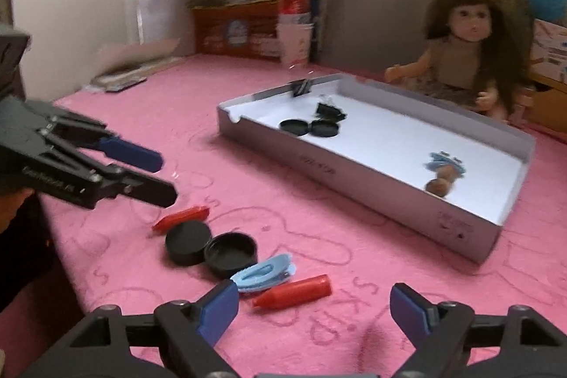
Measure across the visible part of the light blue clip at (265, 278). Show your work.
True size ≈ 1.6 cm
Edges: (258, 262), (270, 287)
Apparent size = sqrt((270 - 258)^2 + (287 - 262)^2) = 28 px
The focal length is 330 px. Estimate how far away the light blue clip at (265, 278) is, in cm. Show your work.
Distance from the camera = focal length * true size / apparent size = 330 * 1.6 / 28 = 18.9 cm
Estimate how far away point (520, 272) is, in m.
0.20
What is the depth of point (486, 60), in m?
0.41
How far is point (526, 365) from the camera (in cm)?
5.4
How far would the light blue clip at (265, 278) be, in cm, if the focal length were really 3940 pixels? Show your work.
Distance from the camera = focal length * true size / apparent size = 3940 * 1.6 / 28 = 225.1 cm
